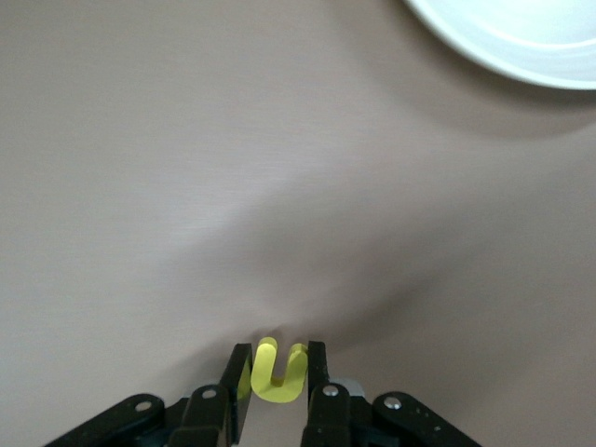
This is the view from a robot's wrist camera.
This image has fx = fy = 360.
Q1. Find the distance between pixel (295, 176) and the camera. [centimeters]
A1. Roughly 17.7cm.

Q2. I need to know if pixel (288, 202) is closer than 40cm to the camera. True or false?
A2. True.

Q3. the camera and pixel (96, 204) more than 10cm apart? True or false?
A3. True.

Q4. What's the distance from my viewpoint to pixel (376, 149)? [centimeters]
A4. Roughly 17.8cm.

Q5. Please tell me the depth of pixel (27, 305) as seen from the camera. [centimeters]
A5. Roughly 17.6cm.

